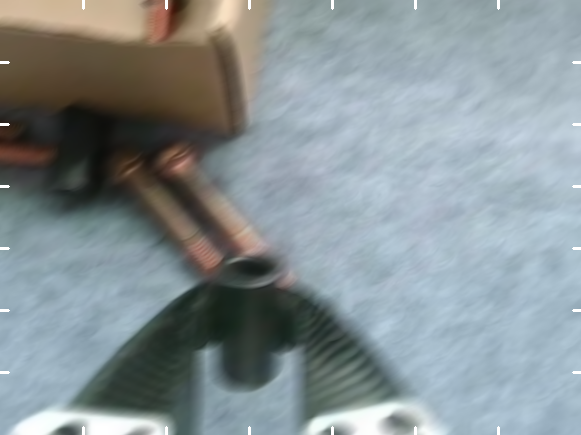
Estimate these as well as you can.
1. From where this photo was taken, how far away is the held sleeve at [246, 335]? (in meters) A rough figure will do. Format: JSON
{"value_m": 0.11}
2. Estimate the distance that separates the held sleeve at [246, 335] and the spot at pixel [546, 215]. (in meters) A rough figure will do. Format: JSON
{"value_m": 0.14}
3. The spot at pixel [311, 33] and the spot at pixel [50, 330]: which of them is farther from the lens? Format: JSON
{"value": "spot at pixel [311, 33]"}
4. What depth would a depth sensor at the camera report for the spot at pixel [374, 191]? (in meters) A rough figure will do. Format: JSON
{"value_m": 0.17}
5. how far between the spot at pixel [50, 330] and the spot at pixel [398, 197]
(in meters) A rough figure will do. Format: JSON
{"value_m": 0.15}
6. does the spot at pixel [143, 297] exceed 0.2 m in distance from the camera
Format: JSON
{"value": false}
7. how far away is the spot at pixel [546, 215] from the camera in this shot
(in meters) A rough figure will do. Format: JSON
{"value_m": 0.17}
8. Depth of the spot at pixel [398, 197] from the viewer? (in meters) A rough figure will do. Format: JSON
{"value_m": 0.17}
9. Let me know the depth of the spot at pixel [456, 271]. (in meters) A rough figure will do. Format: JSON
{"value_m": 0.17}
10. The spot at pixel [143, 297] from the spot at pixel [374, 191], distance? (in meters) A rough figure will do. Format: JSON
{"value_m": 0.10}
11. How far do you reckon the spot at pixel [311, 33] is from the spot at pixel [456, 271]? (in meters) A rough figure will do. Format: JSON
{"value_m": 0.12}
